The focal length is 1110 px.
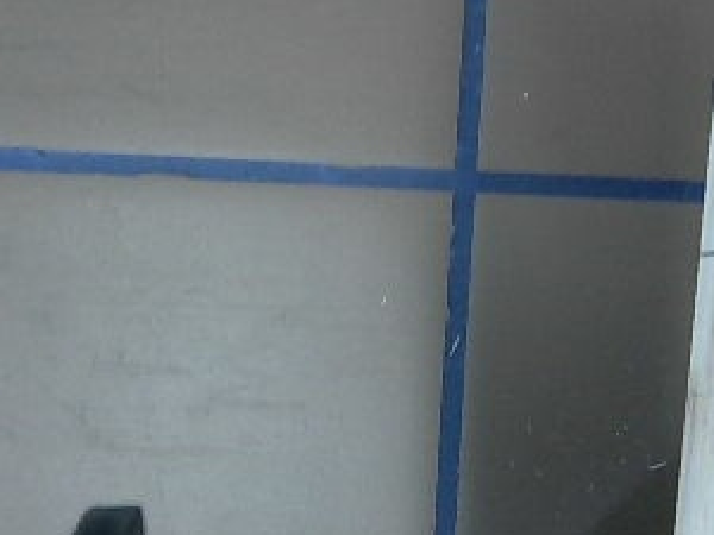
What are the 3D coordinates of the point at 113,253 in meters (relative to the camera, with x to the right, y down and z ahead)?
(-0.109, -0.007, 0.502)

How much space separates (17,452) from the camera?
516 millimetres

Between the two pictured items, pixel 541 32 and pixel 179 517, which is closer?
pixel 541 32

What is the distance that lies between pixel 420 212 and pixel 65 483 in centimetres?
20.4

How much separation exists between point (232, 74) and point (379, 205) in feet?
0.284

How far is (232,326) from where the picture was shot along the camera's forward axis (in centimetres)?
50.4

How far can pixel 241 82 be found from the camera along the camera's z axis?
1.606 feet

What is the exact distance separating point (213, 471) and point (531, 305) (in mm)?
163

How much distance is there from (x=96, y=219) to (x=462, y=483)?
203mm

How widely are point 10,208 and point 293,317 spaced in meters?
0.135

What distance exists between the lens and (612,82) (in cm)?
48.0

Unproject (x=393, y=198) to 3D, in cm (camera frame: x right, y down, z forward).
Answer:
(1.6, -3.1, 49.2)

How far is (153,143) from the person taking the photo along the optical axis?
49.5cm

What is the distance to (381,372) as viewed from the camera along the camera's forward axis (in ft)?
1.648

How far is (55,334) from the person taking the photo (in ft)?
1.669

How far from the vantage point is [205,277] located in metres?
0.501

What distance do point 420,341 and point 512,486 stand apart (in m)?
0.079

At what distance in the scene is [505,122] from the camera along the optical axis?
1.592ft

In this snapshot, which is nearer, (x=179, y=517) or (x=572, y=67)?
(x=572, y=67)

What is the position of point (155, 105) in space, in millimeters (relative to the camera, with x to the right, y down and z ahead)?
(-88, -71, 493)
